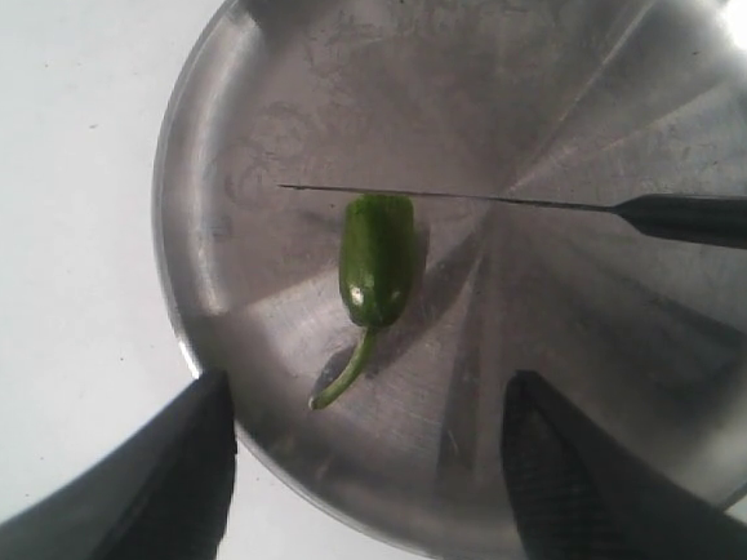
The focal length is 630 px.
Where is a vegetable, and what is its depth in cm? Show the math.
Location: (377, 261)
Edges: (354, 381), (389, 195)
Apparent span = sqrt((389 - 354)^2 + (381 - 195)^2) = 189 px
True span: about 6.9 cm
Distance = focal length * true span / apparent span = 630 * 6.9 / 189 = 23.0 cm
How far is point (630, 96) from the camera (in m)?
0.258
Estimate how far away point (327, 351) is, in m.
0.234
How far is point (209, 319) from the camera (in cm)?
23.4
